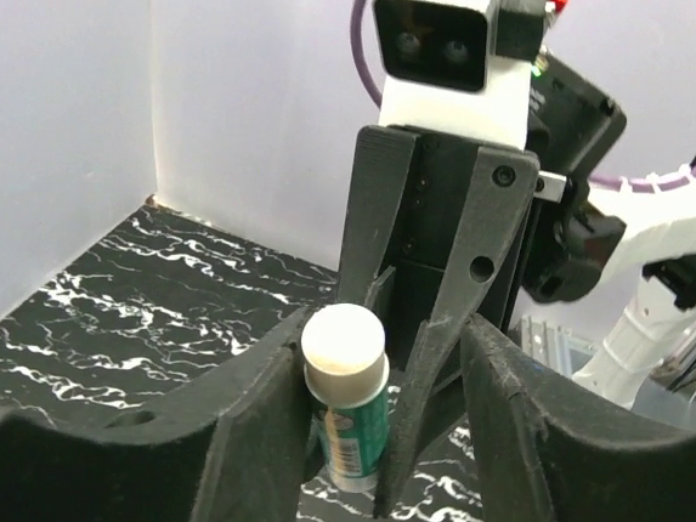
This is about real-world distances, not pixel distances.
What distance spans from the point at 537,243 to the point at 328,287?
62.5cm

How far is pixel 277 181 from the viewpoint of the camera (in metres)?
0.924

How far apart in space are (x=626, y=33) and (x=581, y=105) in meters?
0.526

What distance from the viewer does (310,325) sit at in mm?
115

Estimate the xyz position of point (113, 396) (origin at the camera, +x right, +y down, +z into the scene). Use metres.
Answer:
(-0.277, 0.162, 0.653)

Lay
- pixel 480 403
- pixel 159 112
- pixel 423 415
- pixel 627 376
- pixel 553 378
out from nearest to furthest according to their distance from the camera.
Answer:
pixel 553 378 < pixel 480 403 < pixel 423 415 < pixel 627 376 < pixel 159 112

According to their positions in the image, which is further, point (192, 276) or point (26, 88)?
point (192, 276)

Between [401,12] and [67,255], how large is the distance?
76.8 cm

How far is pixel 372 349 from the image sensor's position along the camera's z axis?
0.364 ft

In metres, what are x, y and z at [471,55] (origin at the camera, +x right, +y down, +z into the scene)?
(0.044, -0.073, 0.181)

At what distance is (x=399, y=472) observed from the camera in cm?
15.2

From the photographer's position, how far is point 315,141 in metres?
0.861

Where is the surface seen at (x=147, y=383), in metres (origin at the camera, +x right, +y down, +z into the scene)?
(-0.247, 0.152, 0.679)

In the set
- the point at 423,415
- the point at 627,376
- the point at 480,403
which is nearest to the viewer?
the point at 480,403

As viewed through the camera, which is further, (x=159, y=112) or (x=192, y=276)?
(x=159, y=112)

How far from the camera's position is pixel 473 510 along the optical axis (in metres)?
0.629

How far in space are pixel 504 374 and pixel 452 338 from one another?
7.3 centimetres

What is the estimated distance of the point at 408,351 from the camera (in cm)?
21.6

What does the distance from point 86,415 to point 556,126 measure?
0.604 metres

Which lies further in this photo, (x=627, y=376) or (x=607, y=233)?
(x=627, y=376)

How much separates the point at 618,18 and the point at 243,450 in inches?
29.22

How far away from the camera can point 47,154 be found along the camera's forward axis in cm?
71.3

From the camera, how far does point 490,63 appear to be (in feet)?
0.616
